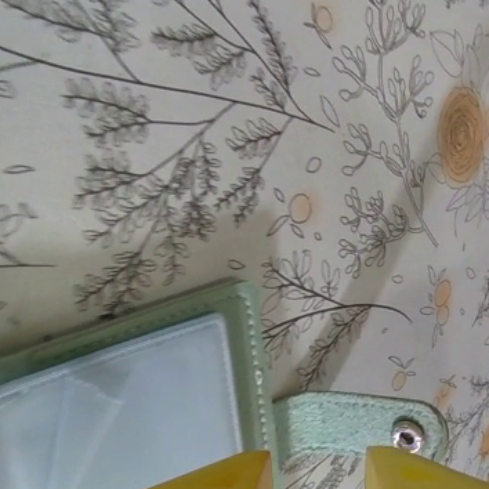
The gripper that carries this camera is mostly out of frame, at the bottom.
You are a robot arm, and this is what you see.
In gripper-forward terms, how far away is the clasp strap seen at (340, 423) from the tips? 6.2 centimetres.
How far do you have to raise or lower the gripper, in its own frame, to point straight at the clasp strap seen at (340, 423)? Down by 4.2 centimetres.
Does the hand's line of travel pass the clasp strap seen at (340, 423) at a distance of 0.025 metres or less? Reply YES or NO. NO.
